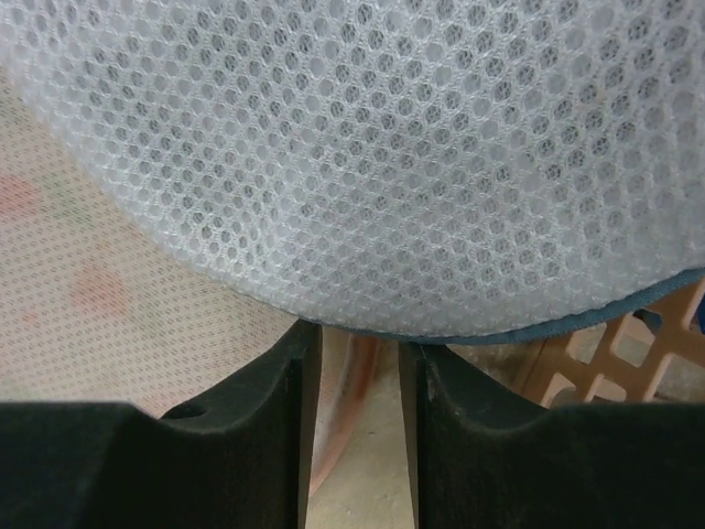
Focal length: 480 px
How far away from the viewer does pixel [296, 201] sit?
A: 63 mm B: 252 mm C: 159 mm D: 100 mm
D
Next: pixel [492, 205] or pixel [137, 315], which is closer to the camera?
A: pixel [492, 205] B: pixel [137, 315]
A
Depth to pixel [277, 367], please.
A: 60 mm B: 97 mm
B
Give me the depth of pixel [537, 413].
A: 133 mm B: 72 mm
B
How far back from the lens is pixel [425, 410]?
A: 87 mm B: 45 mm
A
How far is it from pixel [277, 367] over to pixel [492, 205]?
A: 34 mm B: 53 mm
B
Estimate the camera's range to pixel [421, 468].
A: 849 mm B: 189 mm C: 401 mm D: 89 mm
D
